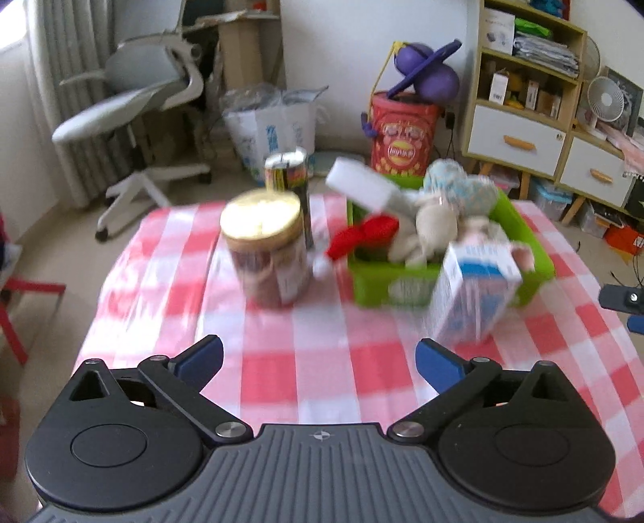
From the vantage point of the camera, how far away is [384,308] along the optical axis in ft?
1.056

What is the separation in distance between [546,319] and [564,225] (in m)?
1.004

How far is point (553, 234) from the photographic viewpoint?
1.377ft

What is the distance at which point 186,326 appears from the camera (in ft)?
1.031

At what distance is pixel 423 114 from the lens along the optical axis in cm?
90.5

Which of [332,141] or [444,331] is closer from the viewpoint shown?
[444,331]

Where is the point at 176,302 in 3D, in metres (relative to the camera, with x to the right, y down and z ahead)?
(-0.177, 0.038, 0.339)

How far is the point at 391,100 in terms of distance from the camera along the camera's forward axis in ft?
3.090

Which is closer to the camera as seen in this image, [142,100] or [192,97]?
[142,100]

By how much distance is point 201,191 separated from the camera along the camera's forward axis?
1164 millimetres

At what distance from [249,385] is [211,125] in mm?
1222

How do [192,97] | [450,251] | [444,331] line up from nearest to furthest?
[450,251], [444,331], [192,97]

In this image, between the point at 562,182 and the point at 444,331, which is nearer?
the point at 444,331

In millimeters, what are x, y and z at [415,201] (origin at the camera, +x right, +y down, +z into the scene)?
(109, -81, 331)

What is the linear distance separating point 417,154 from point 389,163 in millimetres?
114

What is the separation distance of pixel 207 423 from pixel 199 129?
141.7 cm

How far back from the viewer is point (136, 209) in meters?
1.086

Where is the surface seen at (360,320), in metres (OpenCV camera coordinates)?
(0.041, 0.051, 0.314)

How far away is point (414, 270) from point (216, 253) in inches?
10.44

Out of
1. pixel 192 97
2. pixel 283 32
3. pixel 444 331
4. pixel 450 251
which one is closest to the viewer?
pixel 450 251

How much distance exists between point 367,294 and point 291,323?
85mm

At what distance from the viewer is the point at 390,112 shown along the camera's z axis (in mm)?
932

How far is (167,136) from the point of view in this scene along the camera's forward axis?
1393 mm
